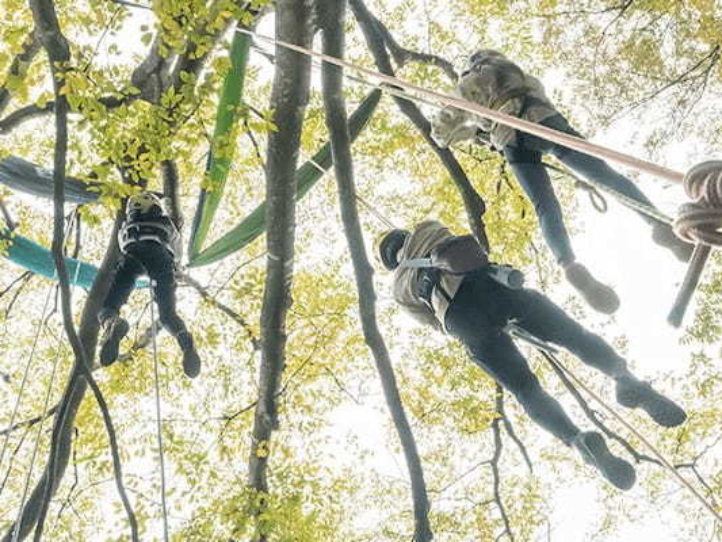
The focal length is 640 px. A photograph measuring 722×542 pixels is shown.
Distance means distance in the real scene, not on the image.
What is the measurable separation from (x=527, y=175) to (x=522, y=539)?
5267mm

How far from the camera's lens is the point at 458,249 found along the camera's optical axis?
3204mm

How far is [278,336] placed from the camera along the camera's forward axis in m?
4.77

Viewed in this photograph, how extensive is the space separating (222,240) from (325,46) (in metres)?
1.93

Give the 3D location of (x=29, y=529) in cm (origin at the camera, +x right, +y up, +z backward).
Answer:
(-235, -183, -453)

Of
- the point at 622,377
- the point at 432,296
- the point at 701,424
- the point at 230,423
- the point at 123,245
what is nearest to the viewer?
the point at 622,377

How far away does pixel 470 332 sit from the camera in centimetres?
332

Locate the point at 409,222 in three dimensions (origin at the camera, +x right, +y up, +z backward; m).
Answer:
(0.59, 0.58, -7.74)

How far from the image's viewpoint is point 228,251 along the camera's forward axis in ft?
18.1

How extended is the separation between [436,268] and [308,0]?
1746 millimetres

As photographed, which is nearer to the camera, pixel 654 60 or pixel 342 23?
pixel 342 23

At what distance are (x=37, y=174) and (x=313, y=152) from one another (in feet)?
9.54

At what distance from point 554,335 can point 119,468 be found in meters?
2.03

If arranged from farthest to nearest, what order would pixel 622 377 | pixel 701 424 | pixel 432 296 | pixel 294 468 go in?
pixel 701 424, pixel 294 468, pixel 432 296, pixel 622 377

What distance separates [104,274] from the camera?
4507 millimetres

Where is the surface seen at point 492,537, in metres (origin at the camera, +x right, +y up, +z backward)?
(1.36, -2.75, -6.68)

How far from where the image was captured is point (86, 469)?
670 centimetres

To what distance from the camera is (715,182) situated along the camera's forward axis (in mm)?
1340

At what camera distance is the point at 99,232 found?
8609 millimetres

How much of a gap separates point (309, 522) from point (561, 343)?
2.40 meters

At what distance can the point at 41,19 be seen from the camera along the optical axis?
7.50 feet

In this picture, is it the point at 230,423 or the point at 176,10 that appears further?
the point at 230,423

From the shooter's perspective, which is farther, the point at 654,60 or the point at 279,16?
the point at 654,60
